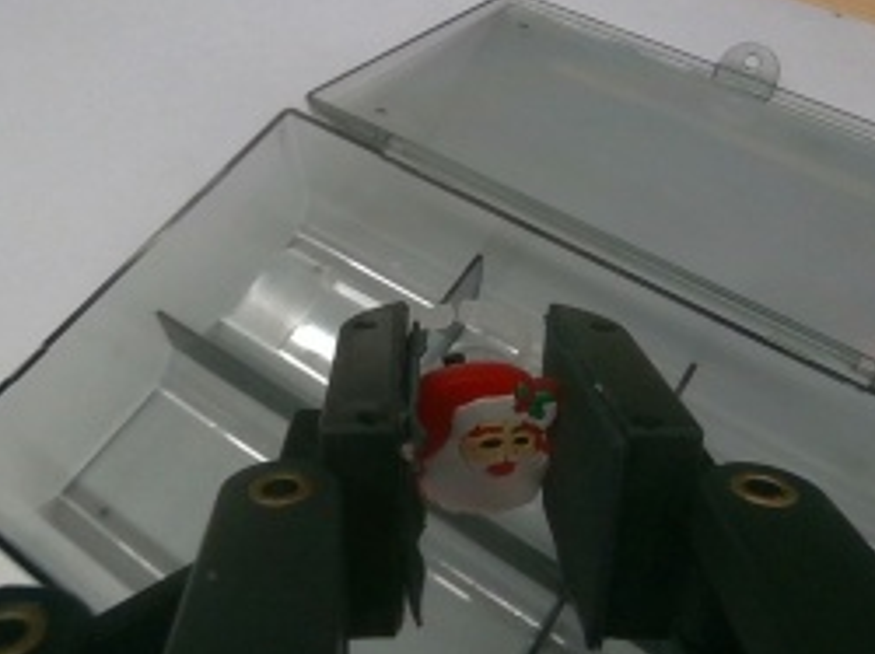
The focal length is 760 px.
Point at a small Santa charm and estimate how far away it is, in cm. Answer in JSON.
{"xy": [488, 407], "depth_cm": 8.7}
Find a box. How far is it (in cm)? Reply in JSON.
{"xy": [540, 166], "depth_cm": 24.4}
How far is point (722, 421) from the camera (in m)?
0.194
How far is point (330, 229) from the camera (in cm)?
22.8
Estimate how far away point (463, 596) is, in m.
0.175
